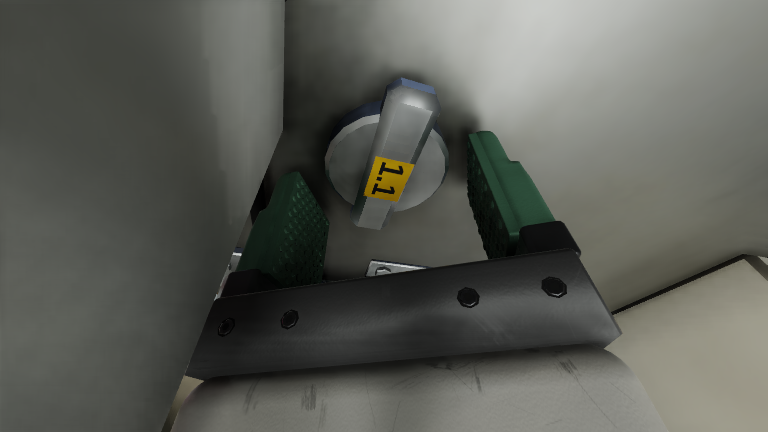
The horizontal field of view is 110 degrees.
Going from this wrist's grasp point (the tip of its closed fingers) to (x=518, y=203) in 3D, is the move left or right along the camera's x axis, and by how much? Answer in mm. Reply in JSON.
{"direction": "right", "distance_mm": 38}

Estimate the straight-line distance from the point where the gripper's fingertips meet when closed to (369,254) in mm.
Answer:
74

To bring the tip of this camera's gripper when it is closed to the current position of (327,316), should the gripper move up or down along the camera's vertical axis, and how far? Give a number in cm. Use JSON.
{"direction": "down", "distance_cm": 3.9}

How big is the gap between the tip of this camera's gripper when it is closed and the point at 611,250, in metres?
0.177

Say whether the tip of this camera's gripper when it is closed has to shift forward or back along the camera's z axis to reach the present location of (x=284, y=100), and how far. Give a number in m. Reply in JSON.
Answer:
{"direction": "back", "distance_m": 0.024}

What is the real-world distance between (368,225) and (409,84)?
6.9cm

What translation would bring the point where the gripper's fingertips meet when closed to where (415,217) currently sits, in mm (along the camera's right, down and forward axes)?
(17, 16, 31)

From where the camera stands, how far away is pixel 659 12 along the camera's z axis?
3.48 inches

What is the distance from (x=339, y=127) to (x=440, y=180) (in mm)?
49

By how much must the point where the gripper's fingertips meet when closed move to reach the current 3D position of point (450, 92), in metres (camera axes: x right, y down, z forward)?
(0.024, -0.033, -0.024)

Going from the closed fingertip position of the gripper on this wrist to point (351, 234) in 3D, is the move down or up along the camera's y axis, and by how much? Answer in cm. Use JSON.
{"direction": "down", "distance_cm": 2.7}

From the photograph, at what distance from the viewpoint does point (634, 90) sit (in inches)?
4.23

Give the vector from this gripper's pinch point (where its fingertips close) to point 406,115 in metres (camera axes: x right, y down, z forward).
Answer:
(0.006, -0.020, -0.037)

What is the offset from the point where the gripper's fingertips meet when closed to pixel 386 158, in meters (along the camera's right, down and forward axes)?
(-0.001, -0.008, -0.023)

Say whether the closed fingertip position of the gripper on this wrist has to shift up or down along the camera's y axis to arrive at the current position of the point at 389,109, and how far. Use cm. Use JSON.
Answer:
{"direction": "up", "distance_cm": 2.2}

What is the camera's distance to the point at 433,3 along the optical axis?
3.35 inches

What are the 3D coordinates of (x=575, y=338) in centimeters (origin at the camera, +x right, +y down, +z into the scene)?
(3.6, 2.3, 5.1)

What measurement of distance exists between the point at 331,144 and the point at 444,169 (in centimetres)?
4.8

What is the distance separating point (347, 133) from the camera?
10.3cm

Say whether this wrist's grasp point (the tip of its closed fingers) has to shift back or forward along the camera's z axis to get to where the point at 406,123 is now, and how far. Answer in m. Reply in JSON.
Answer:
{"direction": "back", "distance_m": 0.035}
